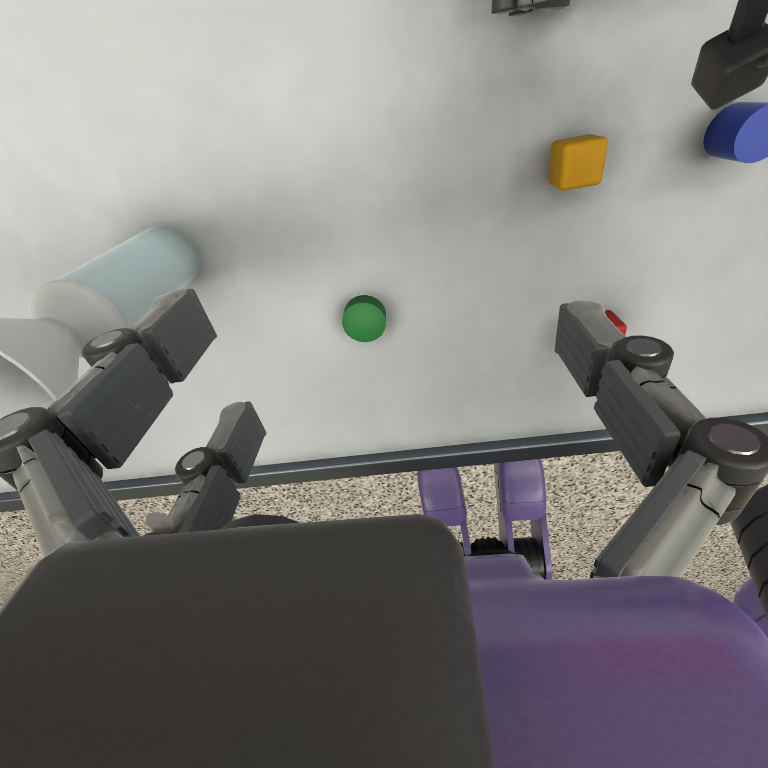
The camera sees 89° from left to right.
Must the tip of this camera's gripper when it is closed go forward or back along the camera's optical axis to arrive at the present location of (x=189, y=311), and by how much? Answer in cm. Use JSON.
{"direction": "back", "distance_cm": 1.9}

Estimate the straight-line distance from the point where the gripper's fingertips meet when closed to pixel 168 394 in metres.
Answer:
0.078

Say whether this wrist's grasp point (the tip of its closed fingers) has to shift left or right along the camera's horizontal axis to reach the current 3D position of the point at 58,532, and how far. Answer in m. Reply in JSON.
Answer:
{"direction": "left", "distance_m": 0.055}

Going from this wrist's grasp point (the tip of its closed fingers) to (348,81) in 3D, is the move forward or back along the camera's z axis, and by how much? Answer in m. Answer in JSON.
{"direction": "forward", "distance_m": 0.132}

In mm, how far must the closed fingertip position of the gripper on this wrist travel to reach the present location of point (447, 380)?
303

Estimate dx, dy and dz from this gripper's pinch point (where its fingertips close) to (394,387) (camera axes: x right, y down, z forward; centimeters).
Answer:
(1.1, 1.8, 30.2)

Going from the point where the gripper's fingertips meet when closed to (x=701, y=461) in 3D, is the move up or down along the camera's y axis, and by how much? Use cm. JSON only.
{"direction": "down", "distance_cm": 3.0}

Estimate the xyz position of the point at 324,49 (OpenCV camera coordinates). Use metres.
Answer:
(-0.042, -0.238, 0.275)

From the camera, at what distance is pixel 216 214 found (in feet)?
1.123

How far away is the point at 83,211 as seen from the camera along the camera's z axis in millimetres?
343

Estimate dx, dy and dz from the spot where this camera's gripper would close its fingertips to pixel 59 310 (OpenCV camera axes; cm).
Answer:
(-20.0, -3.1, 8.3)

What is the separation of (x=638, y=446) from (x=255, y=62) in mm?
345

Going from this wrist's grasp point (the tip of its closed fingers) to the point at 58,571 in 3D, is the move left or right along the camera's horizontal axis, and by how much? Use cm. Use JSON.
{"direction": "left", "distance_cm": 2.4}

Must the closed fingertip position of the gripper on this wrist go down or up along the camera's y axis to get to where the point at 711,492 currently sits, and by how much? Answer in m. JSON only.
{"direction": "down", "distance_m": 0.036}

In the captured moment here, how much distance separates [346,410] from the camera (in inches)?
18.81

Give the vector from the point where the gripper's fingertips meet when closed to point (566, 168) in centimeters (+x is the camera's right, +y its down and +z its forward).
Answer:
(13.5, -14.7, 13.5)

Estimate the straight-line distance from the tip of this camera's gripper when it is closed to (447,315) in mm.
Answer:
259

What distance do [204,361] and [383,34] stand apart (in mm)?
342

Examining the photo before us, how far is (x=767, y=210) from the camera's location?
33.3 cm
